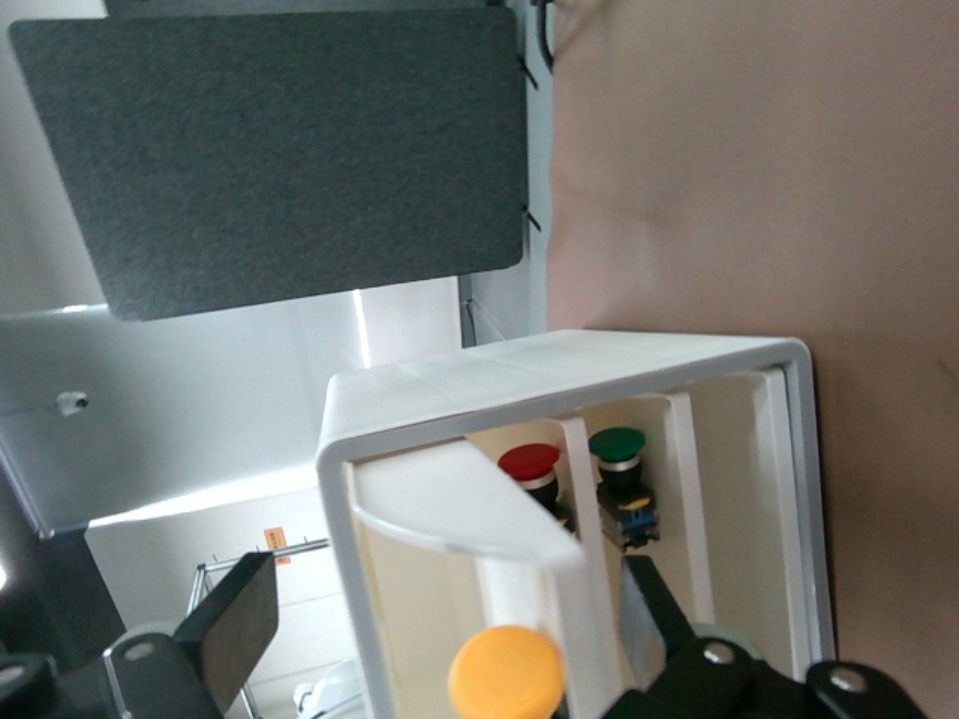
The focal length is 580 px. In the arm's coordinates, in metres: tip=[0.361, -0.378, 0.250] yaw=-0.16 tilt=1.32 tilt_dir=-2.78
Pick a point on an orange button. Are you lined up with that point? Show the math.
Orange button: at (507, 670)
Where the gripper would land, going straight down: (549, 557)
Error right in the picture ≈ -0.002 m
Error up in the picture ≈ -0.060 m
Picture right, in the arm's axes = (cos(yaw), sin(yaw)) = (cos(-0.16), sin(-0.16)) = (0.987, -0.159)
Picture up, in the arm's axes = (-sin(yaw), cos(yaw)) = (0.159, 0.987)
Move = error right × picture right + error up × picture up = -0.002 × (0.987, -0.159) + (-0.060) × (0.159, 0.987) = (-0.012, -0.059) m
Goal = tip + move = (0.361, -0.378) + (-0.012, -0.059) = (0.349, -0.437) m
Distance to move = √((-0.012)² + (-0.059)²) = 0.060 m
Lined up (within 0.02 m)? 0.060 ≥ 0.02, so no
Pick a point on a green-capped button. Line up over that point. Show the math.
Green-capped button: at (618, 442)
Where the gripper would land, going straight down: (549, 557)
Error right in the picture ≈ -0.153 m, ignoring height (the point only appears right of the landing spot because of the viewpoint)
Error up in the picture ≈ -0.117 m, ignoring height (the point only appears above the landing spot because of the viewpoint)
Picture right, in the arm's axes = (cos(yaw), sin(yaw)) = (cos(-0.16), sin(-0.16)) = (0.987, -0.159)
Picture up, in the arm's axes = (-sin(yaw), cos(yaw)) = (0.159, 0.987)
Move = error right × picture right + error up × picture up = -0.153 × (0.987, -0.159) + (-0.117) × (0.159, 0.987) = (-0.170, -0.091) m
Goal = tip + move = (0.361, -0.378) + (-0.170, -0.091) = (0.191, -0.469) m
Distance to move = √((-0.170)² + (-0.091)²) = 0.193 m
Lined up before the move (within 0.02 m)? 0.193 ≥ 0.02, so no
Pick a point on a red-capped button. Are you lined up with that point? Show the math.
Red-capped button: at (528, 463)
Where the gripper would land, going straight down: (549, 557)
Error right in the picture ≈ -0.139 m
Error up in the picture ≈ -0.101 m, ignoring height (the point only appears above the landing spot because of the viewpoint)
Picture right, in the arm's axes = (cos(yaw), sin(yaw)) = (cos(-0.16), sin(-0.16)) = (0.987, -0.159)
Picture up, in the arm's axes = (-sin(yaw), cos(yaw)) = (0.159, 0.987)
Move = error right × picture right + error up × picture up = -0.139 × (0.987, -0.159) + (-0.101) × (0.159, 0.987) = (-0.153, -0.078) m
Goal = tip + move = (0.361, -0.378) + (-0.153, -0.078) = (0.208, -0.456) m
Distance to move = √((-0.153)² + (-0.078)²) = 0.172 m
Lined up (within 0.02 m)? 0.172 ≥ 0.02, so no
